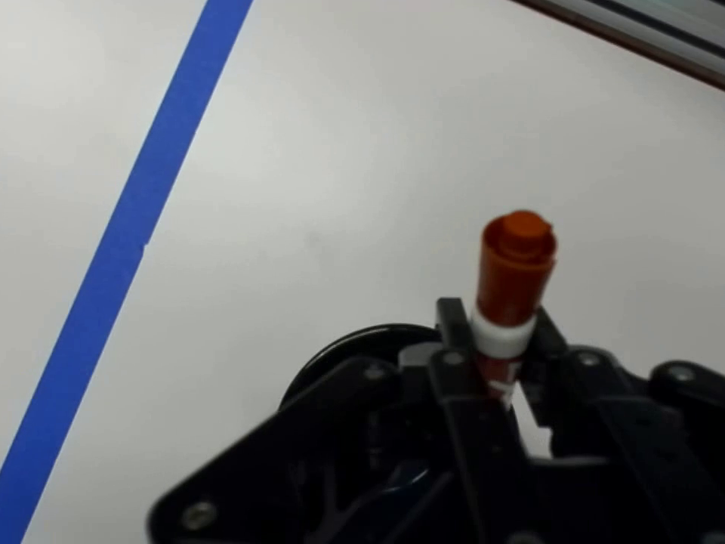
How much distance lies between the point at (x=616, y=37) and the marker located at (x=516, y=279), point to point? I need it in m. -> Straight line: 0.287 metres.
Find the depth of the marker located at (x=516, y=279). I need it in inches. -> I'd estimate 5.3 inches.
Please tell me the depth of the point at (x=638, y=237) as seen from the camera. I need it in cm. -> That's 33.4 centimetres.
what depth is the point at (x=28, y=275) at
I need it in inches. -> I'd estimate 12.0 inches.
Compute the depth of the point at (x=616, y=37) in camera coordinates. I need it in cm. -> Looks like 34.6 centimetres.
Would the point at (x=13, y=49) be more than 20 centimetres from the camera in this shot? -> yep
